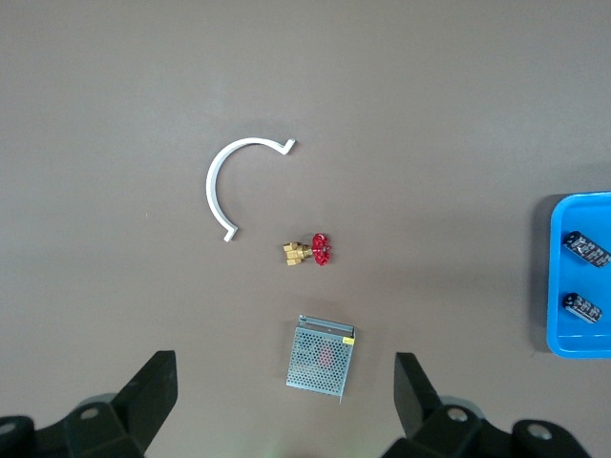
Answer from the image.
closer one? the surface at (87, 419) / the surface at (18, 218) The surface at (87, 419).
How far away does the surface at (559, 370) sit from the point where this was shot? 62 cm.
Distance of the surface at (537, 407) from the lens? 64 cm.
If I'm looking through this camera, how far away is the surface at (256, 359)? 67 cm.
